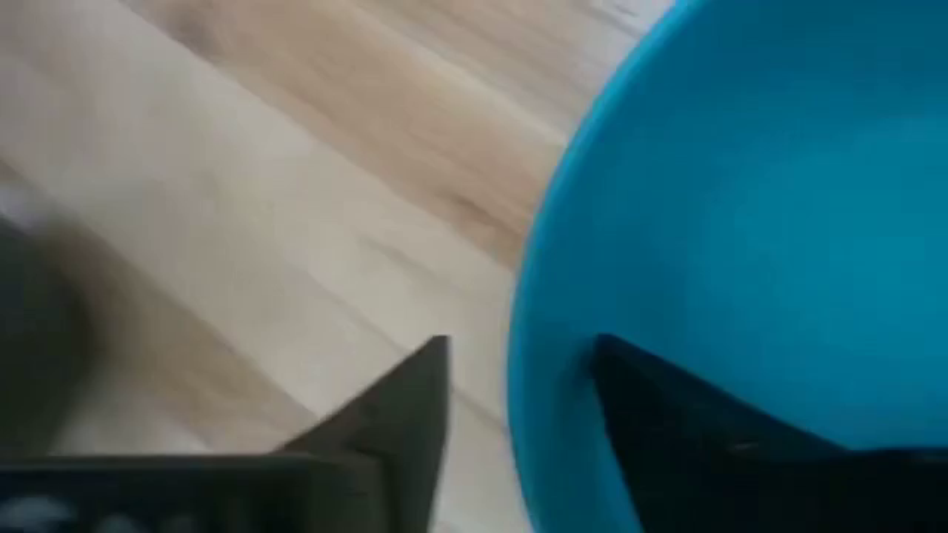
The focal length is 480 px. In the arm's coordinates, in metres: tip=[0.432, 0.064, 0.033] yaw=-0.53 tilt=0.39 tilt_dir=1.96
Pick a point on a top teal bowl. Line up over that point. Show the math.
Top teal bowl: pixel (738, 242)
Spot straight below the gripper: (522, 350)
Error right in the picture ≈ 0.047 m
Error up in the picture ≈ 0.024 m
Picture right, in the arm's axes = (cos(yaw), sin(yaw)) = (cos(-0.53), sin(-0.53)) = (0.863, -0.506)
Picture up, in the arm's axes = (-sin(yaw), cos(yaw)) = (0.506, 0.863)
Move = error right · picture right + error up · picture up = 0.047 · (0.863, -0.506) + 0.024 · (0.506, 0.863) = (0.053, -0.003) m
New position = tip + move = (0.432, 0.064) + (0.053, -0.003) = (0.485, 0.061) m
Distance to move = √(0.053² + (-0.003)²) = 0.053 m
Lined up before moving (within 0.02 m)? 0.053 ≥ 0.02, so no
